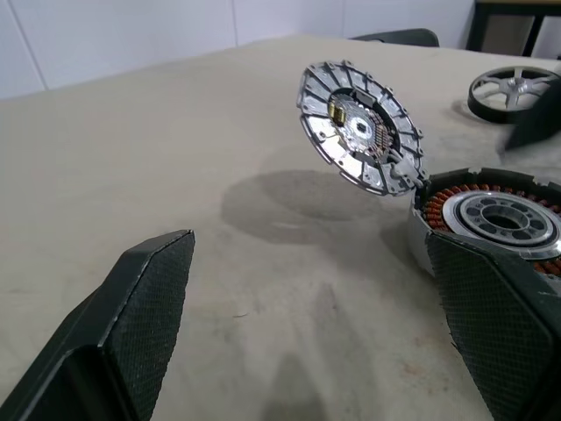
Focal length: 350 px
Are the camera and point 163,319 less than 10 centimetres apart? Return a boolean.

True

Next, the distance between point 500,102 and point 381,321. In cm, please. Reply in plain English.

It's about 33.3 centimetres.

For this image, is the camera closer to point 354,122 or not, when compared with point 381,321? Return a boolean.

False

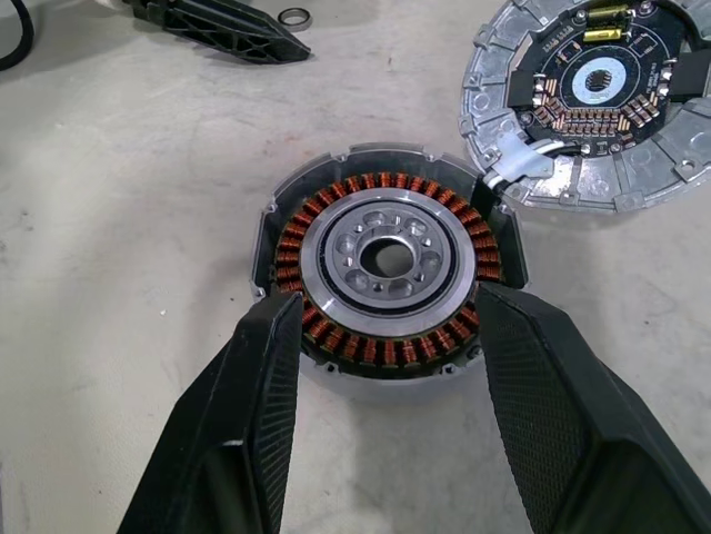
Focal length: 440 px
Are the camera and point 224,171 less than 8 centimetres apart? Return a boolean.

False

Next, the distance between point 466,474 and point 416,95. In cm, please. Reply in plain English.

It's about 17.9 centimetres.

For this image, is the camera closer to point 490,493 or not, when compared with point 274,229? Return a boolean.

True

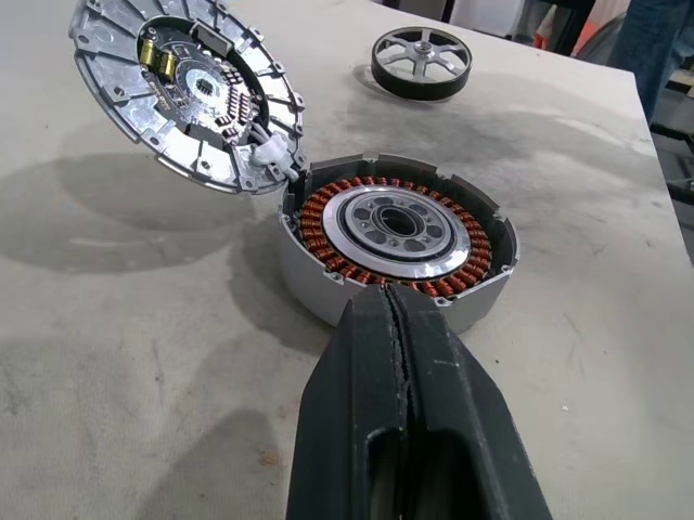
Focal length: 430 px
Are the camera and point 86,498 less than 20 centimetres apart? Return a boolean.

True

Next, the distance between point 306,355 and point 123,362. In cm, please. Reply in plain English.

It's about 5.9 centimetres.

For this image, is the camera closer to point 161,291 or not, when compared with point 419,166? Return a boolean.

True

